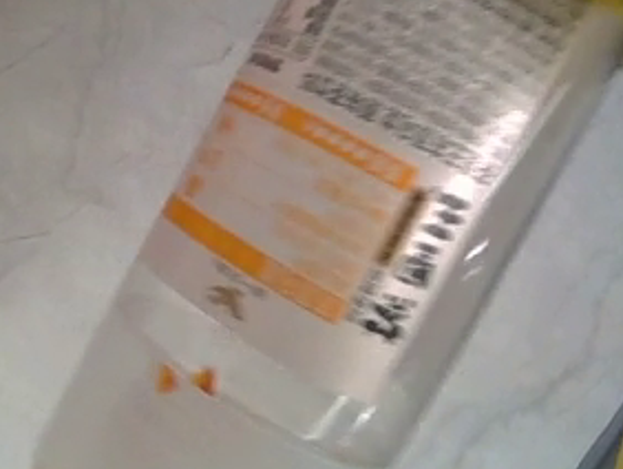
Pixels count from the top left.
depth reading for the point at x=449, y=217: 136 mm
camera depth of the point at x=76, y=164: 286 mm
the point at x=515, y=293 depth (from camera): 424 mm
